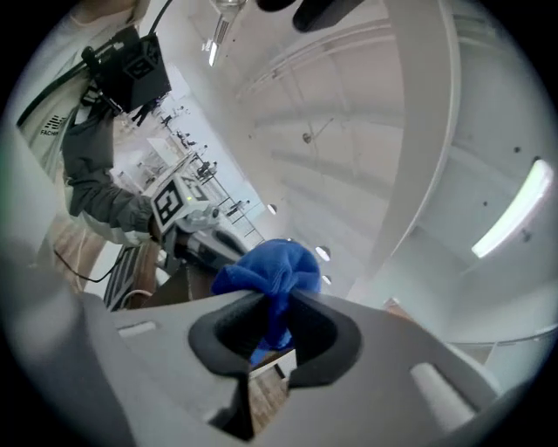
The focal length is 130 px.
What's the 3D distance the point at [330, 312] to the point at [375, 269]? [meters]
1.975

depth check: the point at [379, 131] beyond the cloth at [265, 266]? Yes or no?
yes

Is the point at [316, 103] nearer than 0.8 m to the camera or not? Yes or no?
no

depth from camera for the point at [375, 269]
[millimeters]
1483

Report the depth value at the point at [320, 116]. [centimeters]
203.5

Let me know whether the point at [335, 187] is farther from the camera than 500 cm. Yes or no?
no

